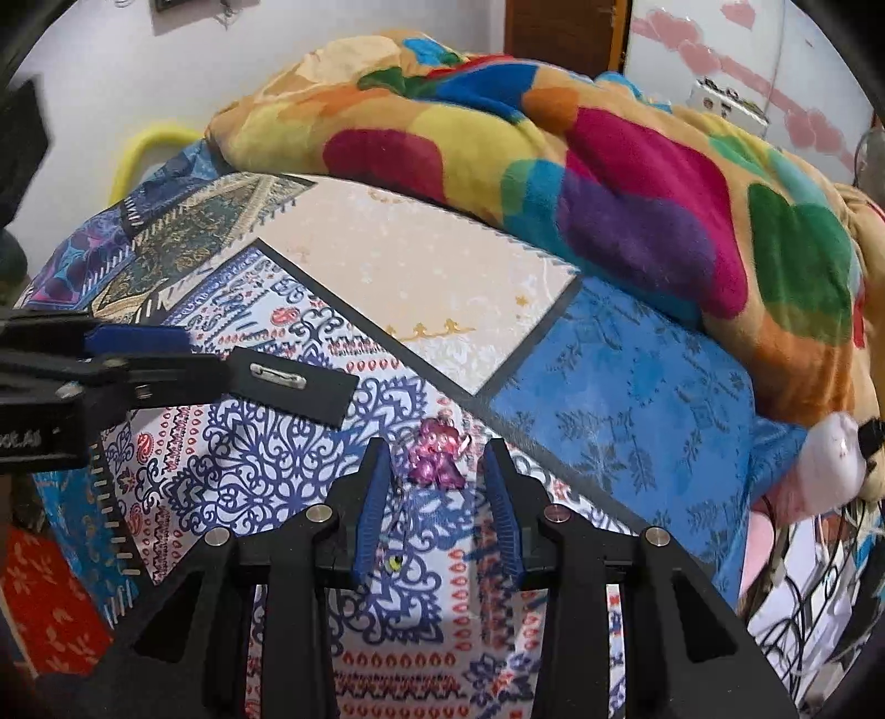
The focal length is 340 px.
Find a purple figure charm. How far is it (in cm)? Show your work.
Position in the image: (441, 445)
Endpoints: (434, 484), (443, 414)
Span in pixels = √((443 - 434)² + (484 - 414)²) = 71 px
Actual span ≈ 2.8 cm
Distance = focal length × actual span / span in pixels = 340 × 2.8 / 71 = 13.4 cm
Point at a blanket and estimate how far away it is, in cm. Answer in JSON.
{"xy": [628, 183], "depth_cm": 18.6}
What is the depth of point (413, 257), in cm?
19.0
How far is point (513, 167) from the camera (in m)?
0.225
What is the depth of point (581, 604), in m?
0.049
